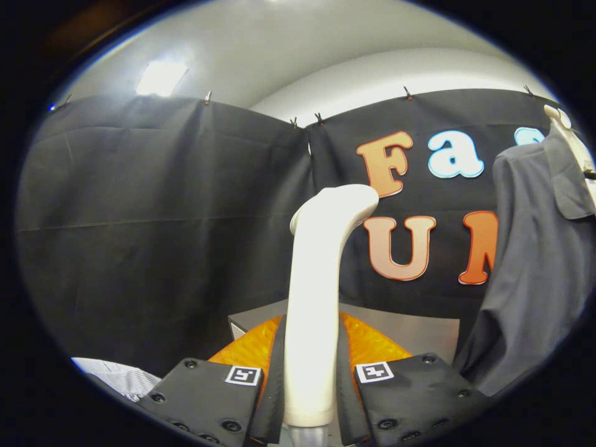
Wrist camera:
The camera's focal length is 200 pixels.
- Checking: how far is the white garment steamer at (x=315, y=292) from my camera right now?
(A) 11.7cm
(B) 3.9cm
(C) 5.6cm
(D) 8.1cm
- (A) 11.7cm
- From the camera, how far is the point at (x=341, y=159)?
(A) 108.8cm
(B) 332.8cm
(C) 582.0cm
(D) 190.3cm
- (A) 108.8cm
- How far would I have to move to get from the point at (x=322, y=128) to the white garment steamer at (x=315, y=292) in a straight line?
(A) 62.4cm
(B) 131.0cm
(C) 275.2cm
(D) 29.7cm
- (B) 131.0cm
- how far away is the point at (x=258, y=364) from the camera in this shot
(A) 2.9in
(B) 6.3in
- (A) 2.9in
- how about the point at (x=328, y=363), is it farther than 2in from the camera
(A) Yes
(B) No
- (A) Yes
